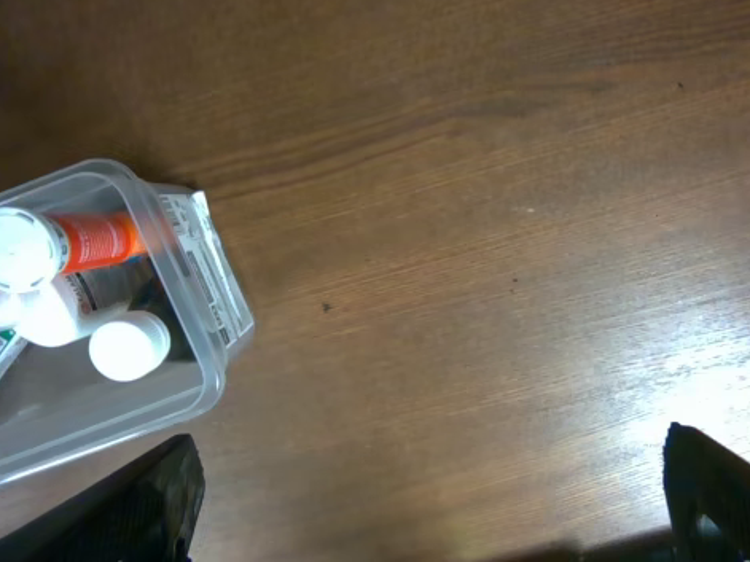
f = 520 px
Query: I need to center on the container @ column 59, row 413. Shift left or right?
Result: Hmm, left.
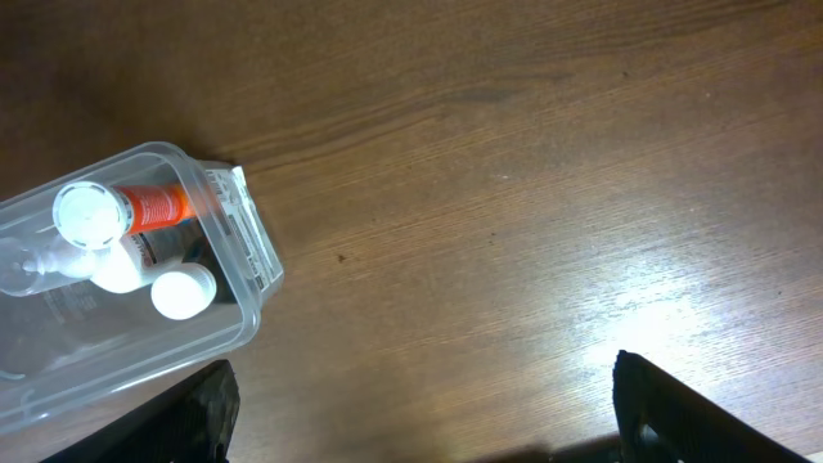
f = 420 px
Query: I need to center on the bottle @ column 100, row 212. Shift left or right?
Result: Hmm, left.
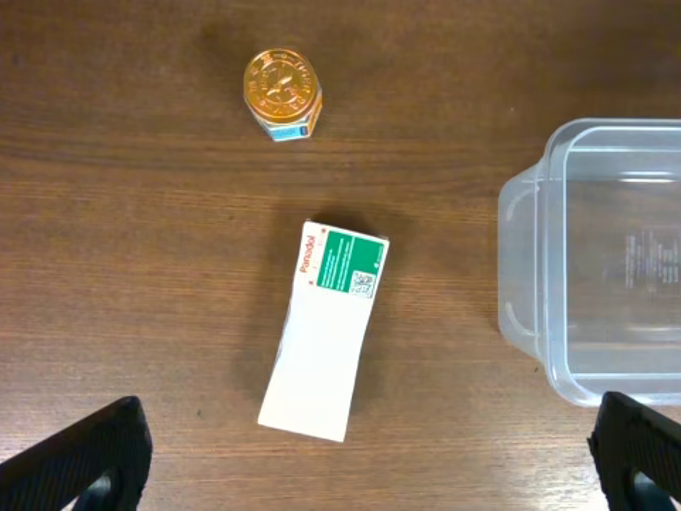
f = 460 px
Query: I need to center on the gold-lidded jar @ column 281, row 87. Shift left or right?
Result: Hmm, left.
